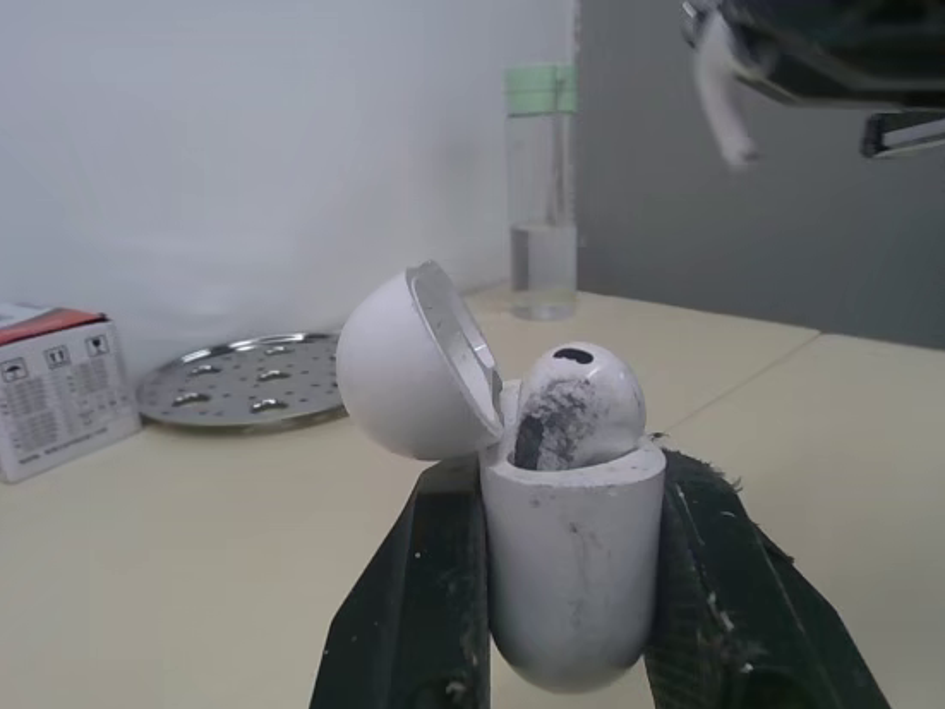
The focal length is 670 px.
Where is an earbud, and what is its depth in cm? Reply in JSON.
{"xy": [582, 402], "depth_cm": 7.2}
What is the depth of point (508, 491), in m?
0.071
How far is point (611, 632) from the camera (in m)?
0.073
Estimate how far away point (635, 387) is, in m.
0.076
